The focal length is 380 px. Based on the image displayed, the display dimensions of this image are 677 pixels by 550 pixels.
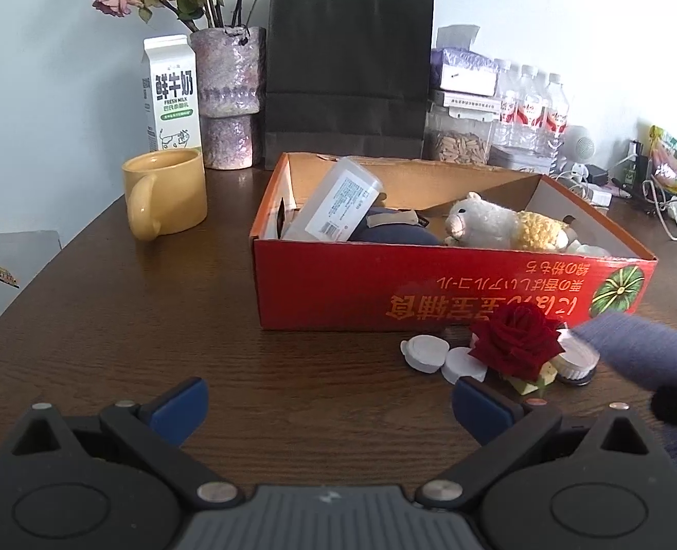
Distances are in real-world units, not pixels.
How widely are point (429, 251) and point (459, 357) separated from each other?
0.229ft

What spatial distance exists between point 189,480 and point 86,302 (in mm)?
293

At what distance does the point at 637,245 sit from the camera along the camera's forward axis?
0.880 ft

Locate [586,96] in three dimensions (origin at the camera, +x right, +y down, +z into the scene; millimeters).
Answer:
(536, -388, 636)

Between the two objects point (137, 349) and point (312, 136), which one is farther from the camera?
point (312, 136)

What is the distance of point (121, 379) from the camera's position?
0.702 feet

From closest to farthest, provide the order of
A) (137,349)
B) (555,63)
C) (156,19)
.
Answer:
(137,349) < (156,19) < (555,63)

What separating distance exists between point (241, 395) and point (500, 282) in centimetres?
18.3

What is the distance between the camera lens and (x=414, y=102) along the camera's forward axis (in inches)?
21.79

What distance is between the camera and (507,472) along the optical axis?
6.4 cm

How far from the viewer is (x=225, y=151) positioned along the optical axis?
592 millimetres

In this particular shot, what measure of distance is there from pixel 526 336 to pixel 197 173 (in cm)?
35.6

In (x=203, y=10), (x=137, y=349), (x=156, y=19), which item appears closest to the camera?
(x=137, y=349)

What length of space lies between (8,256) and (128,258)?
2.676 feet

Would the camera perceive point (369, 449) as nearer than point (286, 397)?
Yes

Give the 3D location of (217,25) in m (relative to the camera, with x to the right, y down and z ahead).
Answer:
(-0.185, -0.389, 0.484)

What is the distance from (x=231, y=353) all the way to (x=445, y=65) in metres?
0.51

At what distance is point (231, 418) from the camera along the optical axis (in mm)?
199

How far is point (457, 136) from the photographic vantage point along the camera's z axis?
1.901 ft

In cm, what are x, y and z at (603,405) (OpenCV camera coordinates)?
(18.3, 8.8, 20.7)

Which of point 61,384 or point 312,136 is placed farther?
point 312,136

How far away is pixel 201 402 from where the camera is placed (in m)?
0.12

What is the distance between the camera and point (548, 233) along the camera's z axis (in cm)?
29.0
